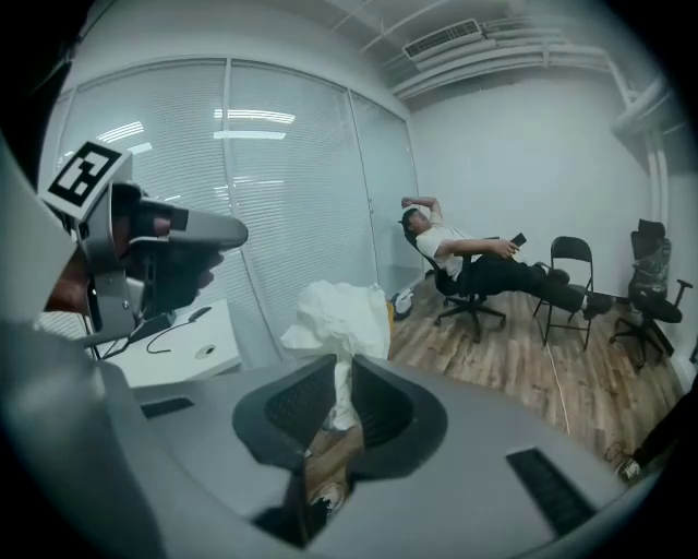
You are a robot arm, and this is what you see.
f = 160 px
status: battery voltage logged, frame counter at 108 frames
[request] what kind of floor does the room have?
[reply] it's a wood-look plank floor in shades of brown.
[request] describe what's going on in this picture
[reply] a fisheye view shows an office-like room with white walls, frosted or blind-covered glass panels and exposed pipes overhead. a person in a white top and dark cap leans back in an office chair with their legs up on a folding chair, holding a phone-like object. up close there are dark gripper jaws around some crumpled white material, and a handheld device with a black and white square marker is on the left.
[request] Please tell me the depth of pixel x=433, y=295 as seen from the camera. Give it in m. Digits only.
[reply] 1.84
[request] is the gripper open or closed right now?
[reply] partly closed, around something white
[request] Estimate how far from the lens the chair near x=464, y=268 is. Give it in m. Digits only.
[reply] 1.03
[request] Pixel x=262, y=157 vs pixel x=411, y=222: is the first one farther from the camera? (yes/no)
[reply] No
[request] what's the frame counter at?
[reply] the frame counter is at 108 frames.
